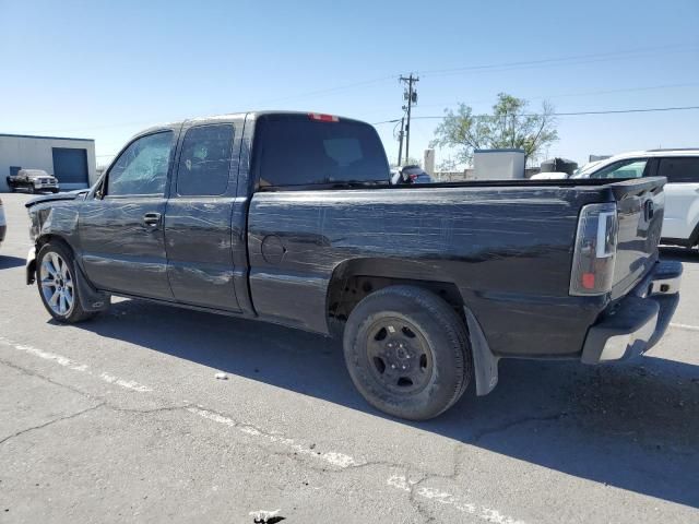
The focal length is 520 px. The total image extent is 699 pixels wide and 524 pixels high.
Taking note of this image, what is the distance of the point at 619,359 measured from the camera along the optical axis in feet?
8.89

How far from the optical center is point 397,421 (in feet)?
10.7

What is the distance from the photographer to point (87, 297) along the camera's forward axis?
5125 millimetres

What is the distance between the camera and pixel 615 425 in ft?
10.5

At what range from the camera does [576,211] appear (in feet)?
8.26

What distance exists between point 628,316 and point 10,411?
3915mm

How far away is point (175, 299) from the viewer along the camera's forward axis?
14.5 ft

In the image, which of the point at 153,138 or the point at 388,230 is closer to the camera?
the point at 388,230

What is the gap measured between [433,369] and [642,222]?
1584 millimetres

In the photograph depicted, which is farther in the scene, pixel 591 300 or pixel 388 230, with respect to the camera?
pixel 388 230

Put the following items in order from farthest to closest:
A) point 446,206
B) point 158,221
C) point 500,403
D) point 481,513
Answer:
point 158,221
point 500,403
point 446,206
point 481,513

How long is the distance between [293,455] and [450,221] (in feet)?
5.21

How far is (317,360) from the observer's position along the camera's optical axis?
4348mm

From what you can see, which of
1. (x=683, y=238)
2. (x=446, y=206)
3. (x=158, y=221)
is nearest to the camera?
(x=446, y=206)

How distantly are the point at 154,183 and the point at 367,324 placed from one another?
2.41 metres

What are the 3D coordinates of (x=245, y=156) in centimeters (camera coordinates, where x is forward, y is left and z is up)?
(386, 78, 79)

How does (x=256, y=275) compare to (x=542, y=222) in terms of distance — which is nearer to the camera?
(x=542, y=222)

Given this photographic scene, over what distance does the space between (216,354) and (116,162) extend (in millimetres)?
2054

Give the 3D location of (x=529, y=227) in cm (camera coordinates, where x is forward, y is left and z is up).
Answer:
(264, -92, 18)

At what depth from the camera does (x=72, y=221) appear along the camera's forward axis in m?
5.01

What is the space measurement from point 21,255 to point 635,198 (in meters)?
10.6

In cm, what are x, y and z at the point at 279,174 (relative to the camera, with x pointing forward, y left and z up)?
(397, 54, 68)

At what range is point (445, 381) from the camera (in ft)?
10.0
